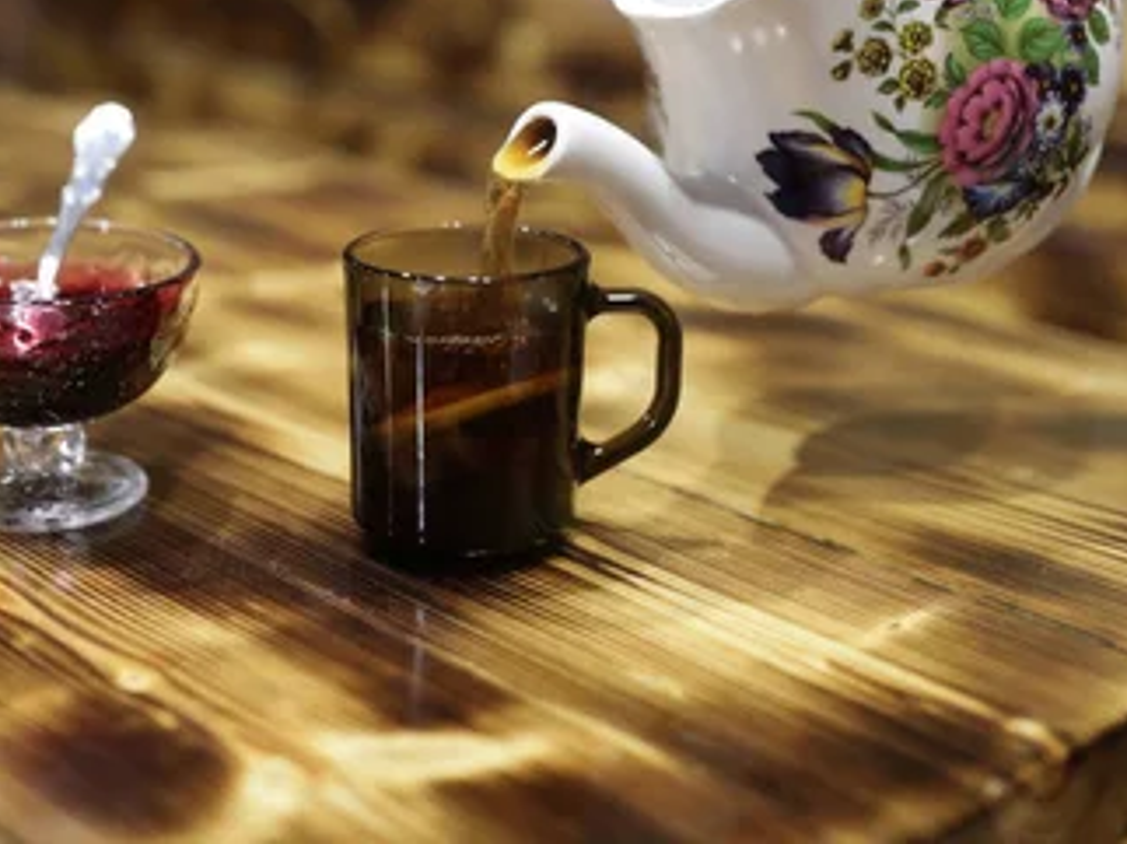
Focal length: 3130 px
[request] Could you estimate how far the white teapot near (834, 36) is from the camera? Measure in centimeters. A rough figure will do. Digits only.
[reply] 95
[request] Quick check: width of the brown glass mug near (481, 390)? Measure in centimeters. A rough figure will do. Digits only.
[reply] 10
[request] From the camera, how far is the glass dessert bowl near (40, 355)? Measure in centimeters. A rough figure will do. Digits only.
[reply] 95
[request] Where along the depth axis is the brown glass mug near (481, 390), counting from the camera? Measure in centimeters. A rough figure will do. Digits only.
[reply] 93
